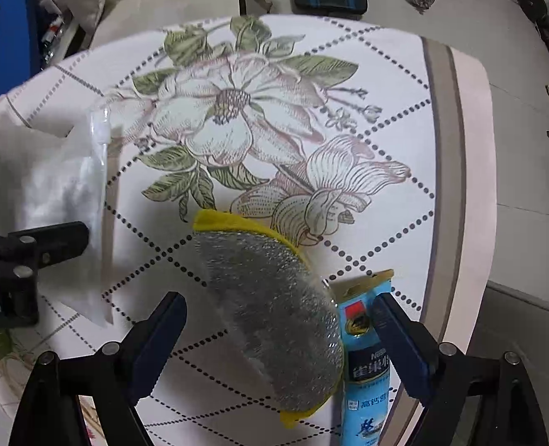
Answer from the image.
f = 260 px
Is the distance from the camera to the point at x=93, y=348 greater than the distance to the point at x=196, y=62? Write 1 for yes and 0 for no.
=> 1
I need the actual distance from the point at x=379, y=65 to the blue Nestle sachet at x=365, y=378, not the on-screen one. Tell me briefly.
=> Looks like 179 millimetres.
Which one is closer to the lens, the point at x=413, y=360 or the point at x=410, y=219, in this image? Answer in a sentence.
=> It's the point at x=413, y=360.
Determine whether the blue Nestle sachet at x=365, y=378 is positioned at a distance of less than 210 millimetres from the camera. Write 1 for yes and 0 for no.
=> 1
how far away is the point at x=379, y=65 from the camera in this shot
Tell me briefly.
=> About 118 millimetres.
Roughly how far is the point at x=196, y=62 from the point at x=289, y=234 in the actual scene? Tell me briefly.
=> Roughly 113 millimetres.
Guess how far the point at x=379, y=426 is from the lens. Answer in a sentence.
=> It's about 121 millimetres away.
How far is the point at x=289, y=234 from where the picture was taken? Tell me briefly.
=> Looks like 131 millimetres.
